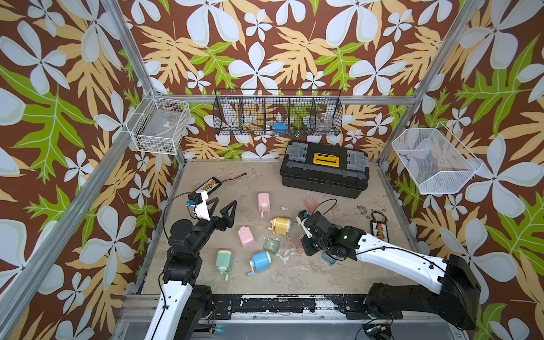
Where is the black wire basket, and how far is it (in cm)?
(283, 113), 100.2 cm
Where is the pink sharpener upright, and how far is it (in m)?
(263, 197), 0.972 m
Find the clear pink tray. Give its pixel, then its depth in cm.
(310, 203), 104.1 cm
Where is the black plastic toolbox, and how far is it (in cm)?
(335, 169), 95.1 cm
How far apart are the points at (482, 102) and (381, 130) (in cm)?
46.3
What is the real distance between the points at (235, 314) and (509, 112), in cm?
105.4
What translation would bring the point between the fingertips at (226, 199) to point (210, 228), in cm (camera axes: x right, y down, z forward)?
-3.2, 8.0, -8.4
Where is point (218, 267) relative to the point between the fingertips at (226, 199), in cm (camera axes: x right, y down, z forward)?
-4.6, 26.6, 7.5
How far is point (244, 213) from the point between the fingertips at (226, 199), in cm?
31.4
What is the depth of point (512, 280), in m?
0.568
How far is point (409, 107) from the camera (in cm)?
97.2
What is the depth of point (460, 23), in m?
0.723
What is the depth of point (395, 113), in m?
1.027
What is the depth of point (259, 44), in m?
0.787
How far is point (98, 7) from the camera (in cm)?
66.1
